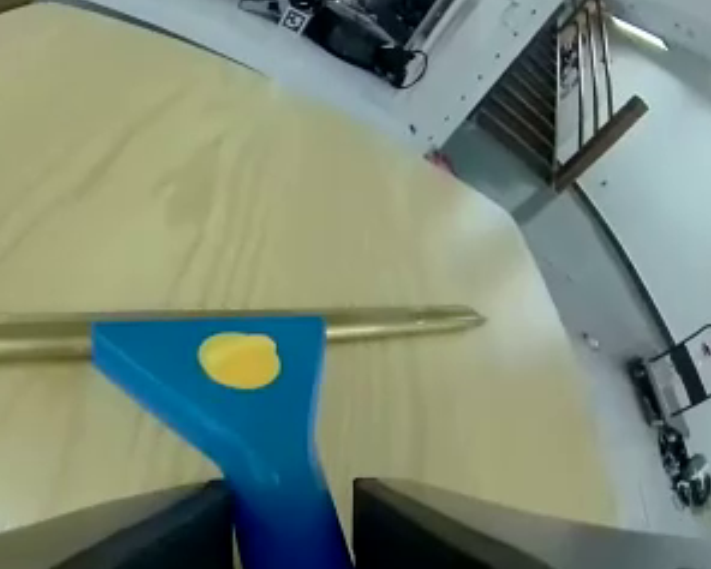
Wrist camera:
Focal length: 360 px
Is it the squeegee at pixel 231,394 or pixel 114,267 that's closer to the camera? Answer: The squeegee at pixel 231,394, it seems.
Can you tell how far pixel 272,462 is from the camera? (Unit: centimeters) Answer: Depth: 9.3 centimeters.
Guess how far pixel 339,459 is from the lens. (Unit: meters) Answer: Around 0.138 meters.
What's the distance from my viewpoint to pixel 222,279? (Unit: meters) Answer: 0.160 meters, roughly.
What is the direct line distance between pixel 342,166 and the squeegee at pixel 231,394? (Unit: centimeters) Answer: approx 23.3 centimeters
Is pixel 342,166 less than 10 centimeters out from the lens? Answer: no
